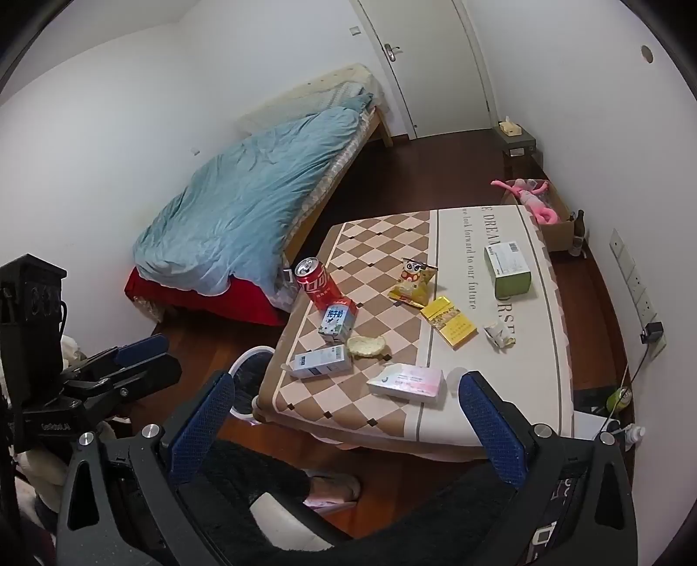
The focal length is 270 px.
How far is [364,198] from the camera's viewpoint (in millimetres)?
1785

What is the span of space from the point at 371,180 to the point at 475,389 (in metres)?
2.076

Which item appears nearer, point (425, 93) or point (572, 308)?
point (572, 308)

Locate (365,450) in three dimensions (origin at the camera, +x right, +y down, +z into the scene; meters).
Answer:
(0.061, 0.497, 0.757)

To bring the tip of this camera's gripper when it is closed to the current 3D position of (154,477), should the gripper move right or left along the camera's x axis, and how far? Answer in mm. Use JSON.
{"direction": "left", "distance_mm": 57}

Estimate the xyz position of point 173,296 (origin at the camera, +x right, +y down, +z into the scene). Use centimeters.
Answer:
(-104.0, 0.8, 137.8)

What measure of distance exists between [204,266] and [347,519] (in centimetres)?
101.6

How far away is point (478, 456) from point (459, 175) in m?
1.737

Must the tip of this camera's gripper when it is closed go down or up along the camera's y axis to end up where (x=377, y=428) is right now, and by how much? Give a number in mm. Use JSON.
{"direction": "down", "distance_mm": 178}

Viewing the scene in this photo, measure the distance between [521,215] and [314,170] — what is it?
2.837 feet

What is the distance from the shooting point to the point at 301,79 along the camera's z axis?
198.0cm

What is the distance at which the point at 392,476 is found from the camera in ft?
2.206

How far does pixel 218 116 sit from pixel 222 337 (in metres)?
2.407

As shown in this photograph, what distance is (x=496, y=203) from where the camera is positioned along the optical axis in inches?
49.96

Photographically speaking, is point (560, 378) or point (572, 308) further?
point (572, 308)

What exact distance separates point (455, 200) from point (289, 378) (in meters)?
1.371

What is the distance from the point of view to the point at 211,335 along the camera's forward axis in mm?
1469

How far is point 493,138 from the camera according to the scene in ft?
5.877

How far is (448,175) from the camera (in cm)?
161.6

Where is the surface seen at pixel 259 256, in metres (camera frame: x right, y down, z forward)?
(-0.275, -0.124, 0.817)

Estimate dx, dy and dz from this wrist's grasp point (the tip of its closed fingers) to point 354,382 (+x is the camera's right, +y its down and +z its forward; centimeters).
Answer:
(1.4, 11.8, 33.2)

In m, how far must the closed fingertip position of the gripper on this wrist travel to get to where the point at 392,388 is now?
0.292

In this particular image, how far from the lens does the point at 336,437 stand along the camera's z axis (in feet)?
1.453

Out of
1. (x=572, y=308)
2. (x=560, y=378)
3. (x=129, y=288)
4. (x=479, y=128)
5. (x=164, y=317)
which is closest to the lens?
(x=560, y=378)

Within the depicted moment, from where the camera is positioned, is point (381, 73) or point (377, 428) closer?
point (377, 428)

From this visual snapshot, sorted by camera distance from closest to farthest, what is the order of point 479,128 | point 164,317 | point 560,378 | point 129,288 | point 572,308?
point 560,378 < point 572,308 < point 129,288 < point 164,317 < point 479,128

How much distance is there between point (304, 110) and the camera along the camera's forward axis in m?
2.157
